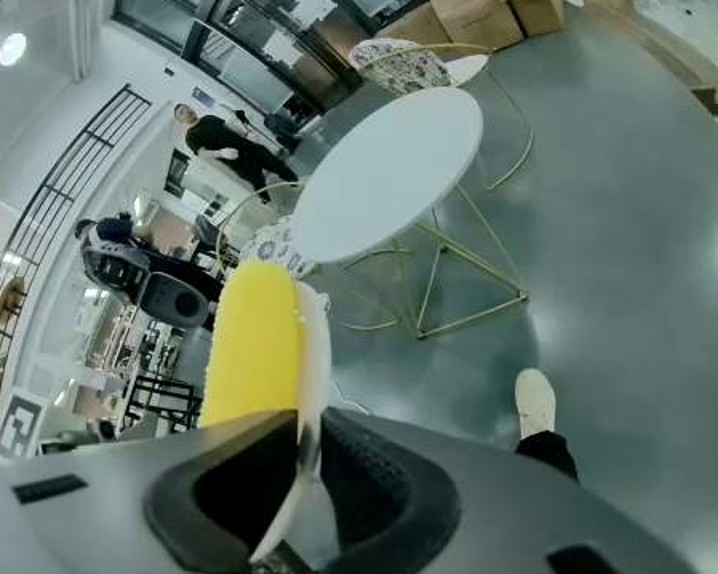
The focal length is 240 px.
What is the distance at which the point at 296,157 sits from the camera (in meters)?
3.581

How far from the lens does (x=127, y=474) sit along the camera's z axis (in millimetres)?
35

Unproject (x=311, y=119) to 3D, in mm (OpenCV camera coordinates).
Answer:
(-748, -3003, 3795)

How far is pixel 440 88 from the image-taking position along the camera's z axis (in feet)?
1.483

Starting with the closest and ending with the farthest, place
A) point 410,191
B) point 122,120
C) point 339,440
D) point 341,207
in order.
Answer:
point 339,440 < point 410,191 < point 341,207 < point 122,120

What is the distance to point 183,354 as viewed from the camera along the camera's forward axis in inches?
131.78

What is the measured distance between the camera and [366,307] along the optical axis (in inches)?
47.30

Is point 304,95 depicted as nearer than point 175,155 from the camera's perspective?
Yes

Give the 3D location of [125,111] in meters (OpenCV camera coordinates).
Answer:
(-4.282, -3.580, 2.768)

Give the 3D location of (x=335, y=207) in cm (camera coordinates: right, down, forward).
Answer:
(-4.9, -17.4, 51.1)

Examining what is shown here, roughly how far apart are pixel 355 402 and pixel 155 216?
6101 millimetres

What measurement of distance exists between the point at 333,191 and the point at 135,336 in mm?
4765

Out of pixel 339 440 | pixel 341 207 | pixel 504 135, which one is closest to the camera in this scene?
pixel 339 440

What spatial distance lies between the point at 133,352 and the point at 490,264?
5.028 m

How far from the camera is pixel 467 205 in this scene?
3.574 ft

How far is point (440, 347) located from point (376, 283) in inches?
18.84

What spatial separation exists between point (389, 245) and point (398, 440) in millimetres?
1268

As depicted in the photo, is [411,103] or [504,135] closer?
[411,103]

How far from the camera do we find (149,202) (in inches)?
166.05

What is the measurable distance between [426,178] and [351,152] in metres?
0.326

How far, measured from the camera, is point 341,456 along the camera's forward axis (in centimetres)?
8.8

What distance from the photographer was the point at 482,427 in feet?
2.211

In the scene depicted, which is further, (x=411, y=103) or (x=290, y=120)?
(x=290, y=120)
